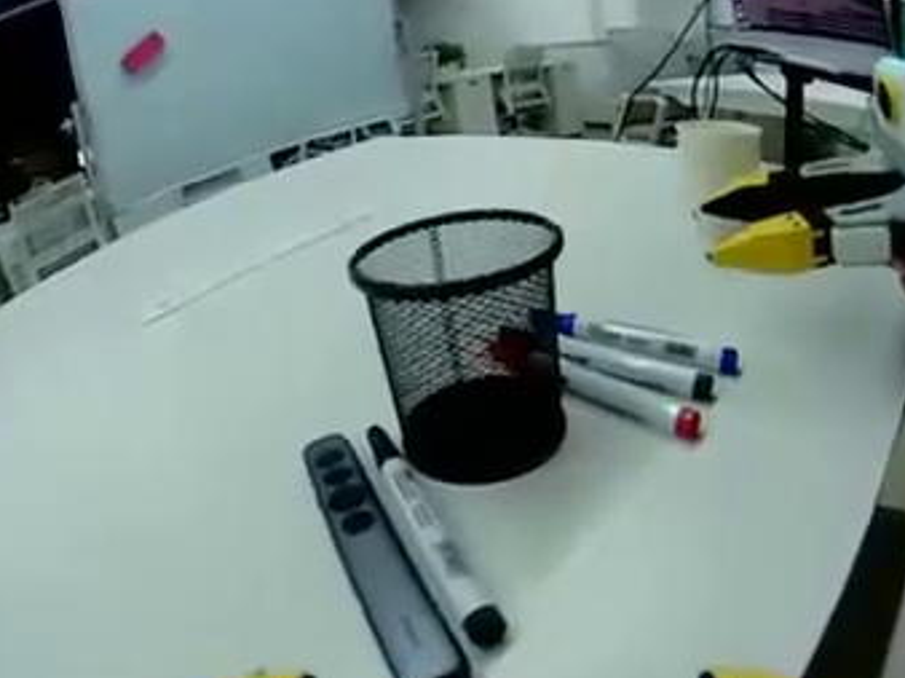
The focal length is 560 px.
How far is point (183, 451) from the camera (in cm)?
30.0
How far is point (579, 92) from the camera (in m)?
4.399
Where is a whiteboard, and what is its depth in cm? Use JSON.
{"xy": [279, 54], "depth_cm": 114.8}
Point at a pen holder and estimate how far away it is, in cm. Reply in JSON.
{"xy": [480, 435], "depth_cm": 23.8}
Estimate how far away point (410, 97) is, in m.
1.465
